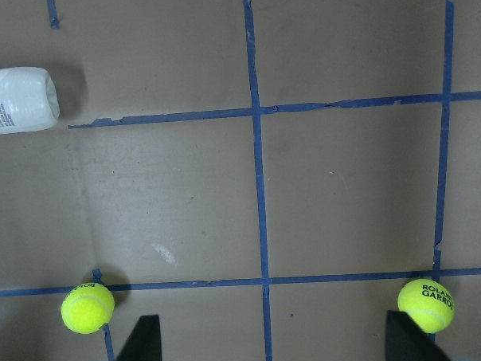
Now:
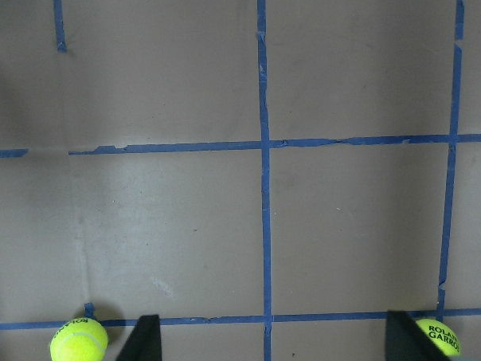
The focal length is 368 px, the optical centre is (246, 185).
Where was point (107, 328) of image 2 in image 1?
[114, 292]
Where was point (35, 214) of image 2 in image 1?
[41, 187]
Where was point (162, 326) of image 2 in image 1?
[166, 290]
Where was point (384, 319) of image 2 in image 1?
[379, 281]
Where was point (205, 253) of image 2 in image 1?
[203, 220]
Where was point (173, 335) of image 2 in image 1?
[176, 298]
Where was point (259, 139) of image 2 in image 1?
[249, 105]
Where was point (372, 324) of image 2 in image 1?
[368, 285]
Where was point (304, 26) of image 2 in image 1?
out of view
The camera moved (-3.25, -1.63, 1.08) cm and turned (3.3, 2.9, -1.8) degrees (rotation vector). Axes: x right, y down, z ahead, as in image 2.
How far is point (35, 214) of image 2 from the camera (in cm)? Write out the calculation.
Same point in image 1: (41, 187)
Lens distortion: small
Without the rotation = (41, 187) rotated by (-3.3, -2.9, 1.8) degrees = (15, 202)
Parallax in x = 15 - 35 = -20 px
Pixels from centre = 15 - 246 = -231 px
Depth = (focal length * move right - pixels from centre * move ahead) / parallax = (368 * (-3.25) - (-231) * 1.08) / (-20) = (-1196 - (-249.48)) / (-20) = -946.52 / (-20) = 47.3 cm
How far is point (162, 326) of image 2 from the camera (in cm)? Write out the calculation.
Same point in image 1: (166, 290)
Lens distortion: small
Without the rotation = (166, 290) rotated by (-3.3, -2.9, 1.8) degrees = (141, 312)
Parallax in x = 141 - 162 = -21 px
Pixels from centre = 141 - 246 = -105 px
Depth = (focal length * move right - pixels from centre * move ahead) / parallax = (368 * (-3.25) - (-105) * 1.08) / (-21) = (-1196 - (-113.4)) / (-21) = -1082.6 / (-21) = 51.6 cm
